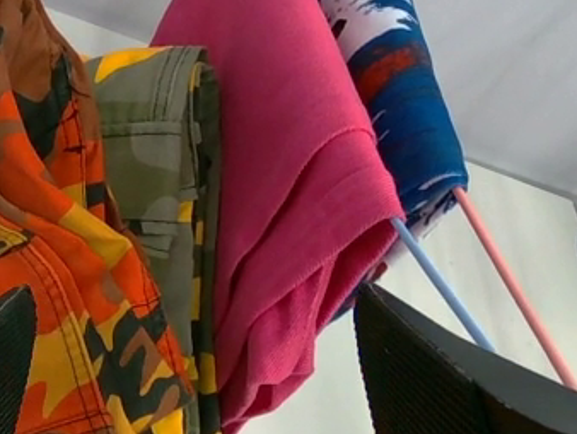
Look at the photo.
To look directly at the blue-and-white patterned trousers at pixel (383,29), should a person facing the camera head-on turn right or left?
left

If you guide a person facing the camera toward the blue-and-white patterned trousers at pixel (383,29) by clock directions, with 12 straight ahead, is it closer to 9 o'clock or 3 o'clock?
9 o'clock

